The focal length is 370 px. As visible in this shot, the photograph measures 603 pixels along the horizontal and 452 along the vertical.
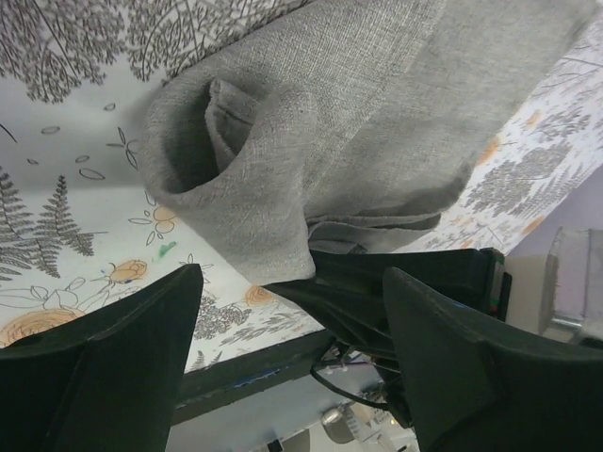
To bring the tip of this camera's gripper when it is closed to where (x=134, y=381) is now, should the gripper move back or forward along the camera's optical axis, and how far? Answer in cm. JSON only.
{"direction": "back", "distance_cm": 6.1}

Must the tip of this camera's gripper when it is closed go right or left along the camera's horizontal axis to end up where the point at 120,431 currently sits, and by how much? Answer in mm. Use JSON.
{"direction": "left", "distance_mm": 38}

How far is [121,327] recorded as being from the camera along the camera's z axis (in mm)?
83

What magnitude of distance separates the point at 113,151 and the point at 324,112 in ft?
0.300

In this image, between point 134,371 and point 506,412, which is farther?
point 134,371

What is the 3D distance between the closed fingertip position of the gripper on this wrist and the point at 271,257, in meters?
0.033

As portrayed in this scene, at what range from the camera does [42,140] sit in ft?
0.423

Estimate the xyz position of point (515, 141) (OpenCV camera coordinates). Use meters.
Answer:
(0.191, -0.076, 0.315)

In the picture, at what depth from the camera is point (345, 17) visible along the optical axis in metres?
0.141

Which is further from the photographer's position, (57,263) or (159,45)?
(57,263)

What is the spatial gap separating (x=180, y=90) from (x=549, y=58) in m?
0.245

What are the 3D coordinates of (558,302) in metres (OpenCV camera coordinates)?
(0.094, 0.026, 0.130)

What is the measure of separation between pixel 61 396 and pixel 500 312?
0.185 m

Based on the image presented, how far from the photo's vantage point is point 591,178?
52.5cm

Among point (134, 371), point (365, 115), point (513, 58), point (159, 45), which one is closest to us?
point (134, 371)

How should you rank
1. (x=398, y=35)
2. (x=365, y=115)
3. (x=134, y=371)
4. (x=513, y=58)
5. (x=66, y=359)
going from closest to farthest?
(x=66, y=359)
(x=134, y=371)
(x=398, y=35)
(x=365, y=115)
(x=513, y=58)

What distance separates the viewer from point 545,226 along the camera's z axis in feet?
1.901

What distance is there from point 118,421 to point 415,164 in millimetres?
220

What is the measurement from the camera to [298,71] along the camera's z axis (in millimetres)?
148

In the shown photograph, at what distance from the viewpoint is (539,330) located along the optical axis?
0.143m

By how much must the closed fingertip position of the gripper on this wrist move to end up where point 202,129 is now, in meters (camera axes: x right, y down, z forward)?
(-0.036, -0.059, 0.001)

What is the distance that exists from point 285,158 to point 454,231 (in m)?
0.318

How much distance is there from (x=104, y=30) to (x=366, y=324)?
17.4 centimetres

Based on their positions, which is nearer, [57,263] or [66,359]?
[66,359]

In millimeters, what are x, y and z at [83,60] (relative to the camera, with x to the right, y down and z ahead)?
(-68, -54, 117)

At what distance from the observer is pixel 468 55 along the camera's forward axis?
0.199 metres

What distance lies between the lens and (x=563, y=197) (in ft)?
1.727
